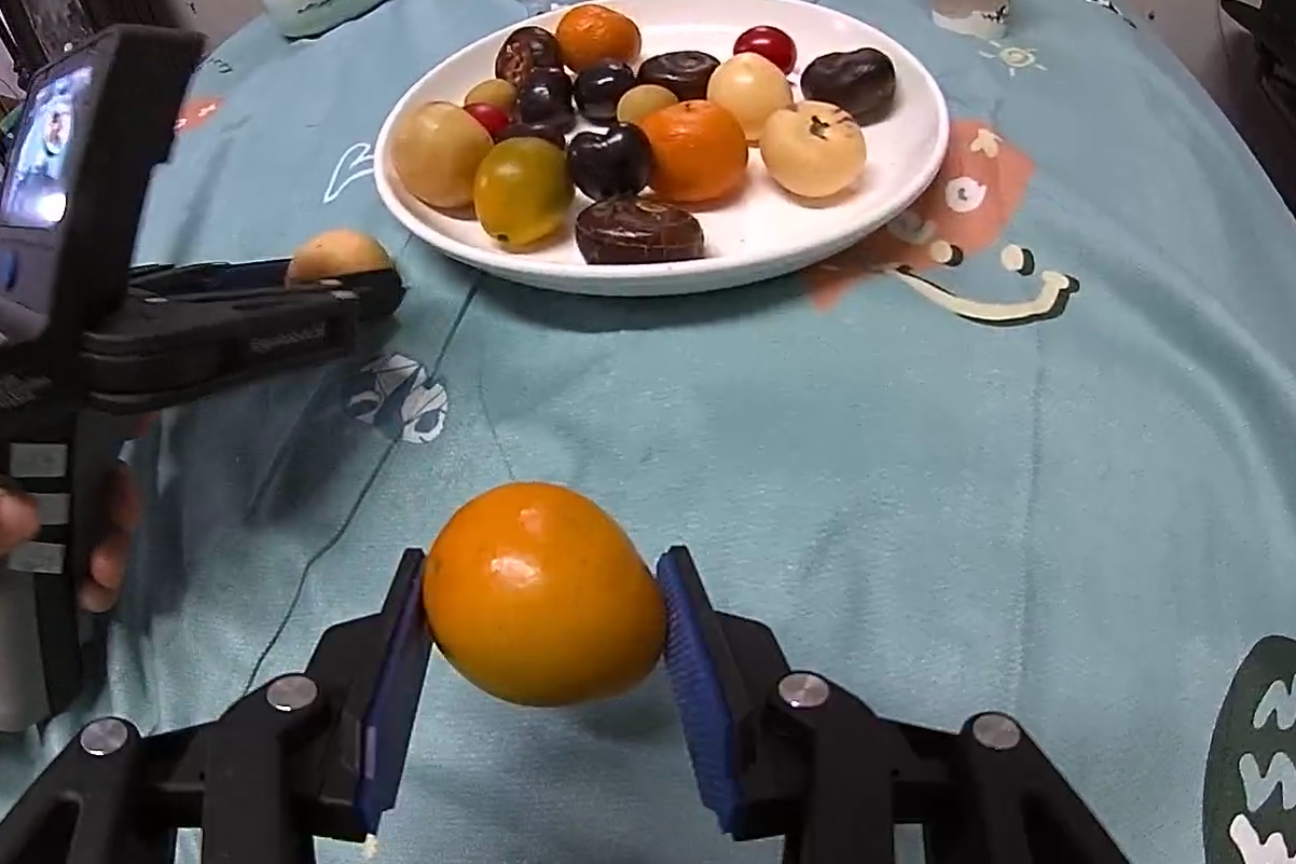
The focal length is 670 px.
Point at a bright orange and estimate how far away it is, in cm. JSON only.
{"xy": [545, 606], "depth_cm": 9.5}
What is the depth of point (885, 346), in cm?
19.1
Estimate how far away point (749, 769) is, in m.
0.066
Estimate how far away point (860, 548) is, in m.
0.161
